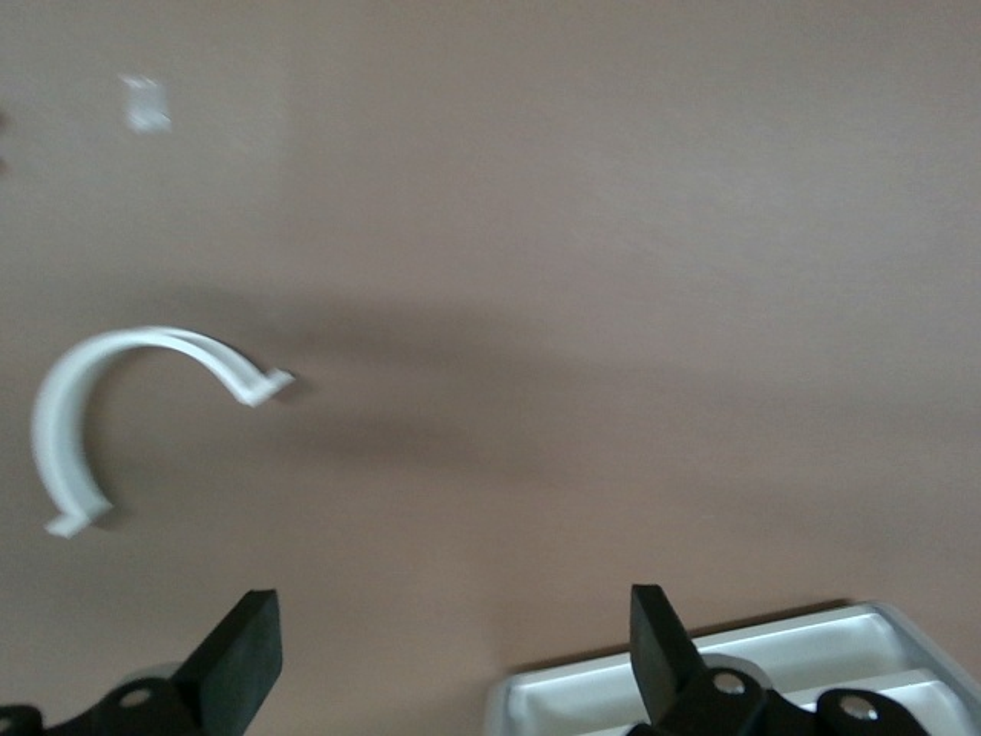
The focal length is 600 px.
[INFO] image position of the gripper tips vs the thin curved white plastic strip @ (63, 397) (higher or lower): lower
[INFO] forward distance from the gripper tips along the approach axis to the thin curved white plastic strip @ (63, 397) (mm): 235
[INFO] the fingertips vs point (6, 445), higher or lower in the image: lower
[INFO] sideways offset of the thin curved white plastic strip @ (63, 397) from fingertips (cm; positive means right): -28
